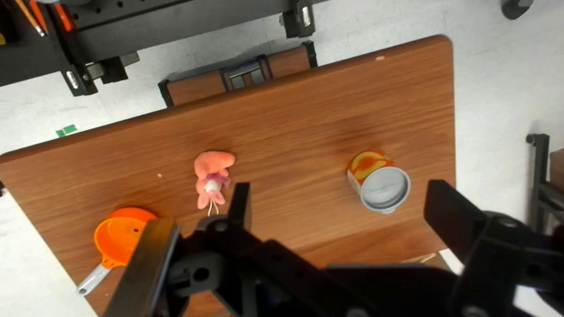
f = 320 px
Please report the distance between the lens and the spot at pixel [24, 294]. approximately 1.318 meters
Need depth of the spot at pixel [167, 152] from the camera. approximately 0.416 meters
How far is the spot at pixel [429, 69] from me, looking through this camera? approximately 0.400 meters
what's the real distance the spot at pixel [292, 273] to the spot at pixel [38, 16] approximately 0.402 meters
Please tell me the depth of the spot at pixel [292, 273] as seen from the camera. approximately 0.087 meters
